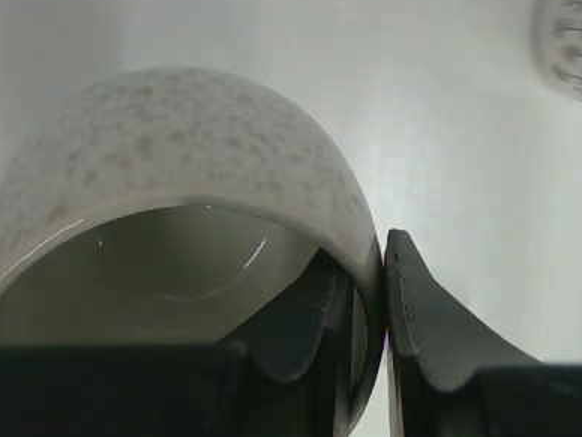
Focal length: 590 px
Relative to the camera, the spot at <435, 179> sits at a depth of 335 millimeters.
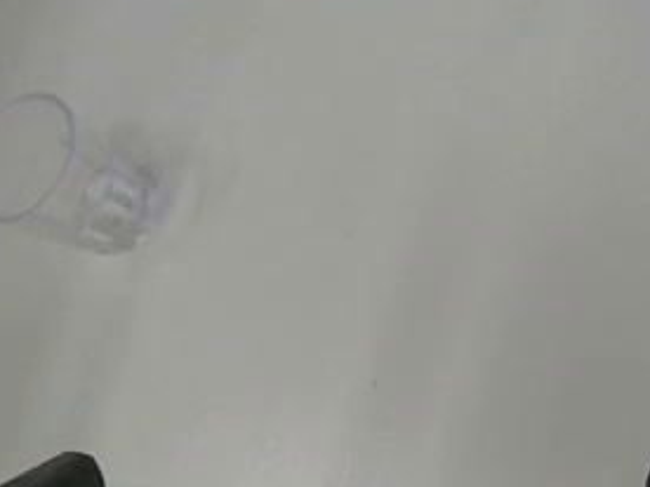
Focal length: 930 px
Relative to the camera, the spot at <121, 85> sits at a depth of 527 millimeters.
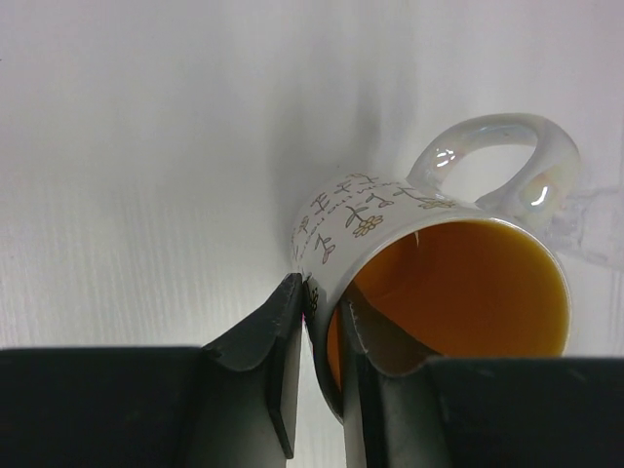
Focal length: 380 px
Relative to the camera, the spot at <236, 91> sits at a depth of 202 millimeters.
